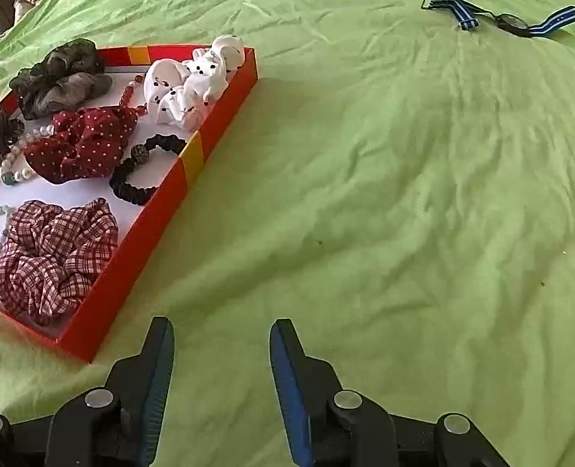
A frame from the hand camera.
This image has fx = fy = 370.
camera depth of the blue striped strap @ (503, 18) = 0.339 meters
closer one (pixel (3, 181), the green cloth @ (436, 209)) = The green cloth @ (436, 209)
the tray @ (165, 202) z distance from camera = 0.205 meters
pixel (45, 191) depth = 0.237 meters
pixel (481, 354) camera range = 0.155 meters
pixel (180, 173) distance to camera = 0.212 meters
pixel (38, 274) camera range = 0.156 meters
